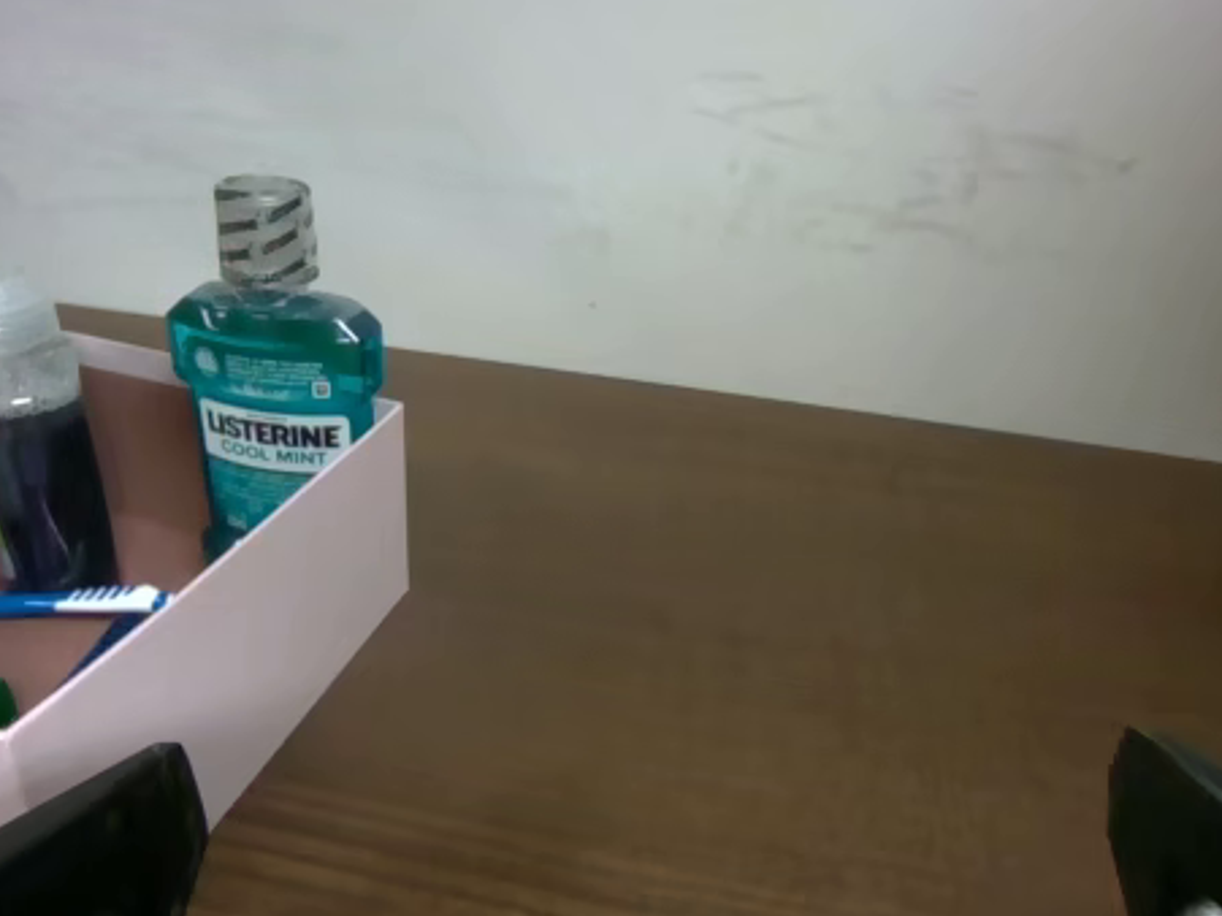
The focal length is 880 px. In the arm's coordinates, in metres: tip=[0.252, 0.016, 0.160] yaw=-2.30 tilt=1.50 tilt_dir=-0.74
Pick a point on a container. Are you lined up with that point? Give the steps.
Container: pixel (266, 630)
Going straight down, the gripper lands: below the image
Gap right in the image ≈ -0.105 m
Gap up in the image ≈ 0.157 m
Image right, in the arm's axes = (cos(yaw), sin(yaw)) = (cos(-2.30), sin(-2.30)) = (-0.666, -0.746)
Image up, in the arm's axes = (-sin(yaw), cos(yaw)) = (0.746, -0.666)
Move = gap right × image right + gap up × image up = -0.105 × (-0.666, -0.746) + 0.157 × (0.746, -0.666) = (0.187, -0.026) m
New position = tip + move = (0.252, 0.016) + (0.187, -0.026) = (0.439, -0.010) m
Length of the move = √(0.187² + (-0.026)²) = 0.189 m
Lined up (within 0.02 m)? 0.189 ≥ 0.02, so no
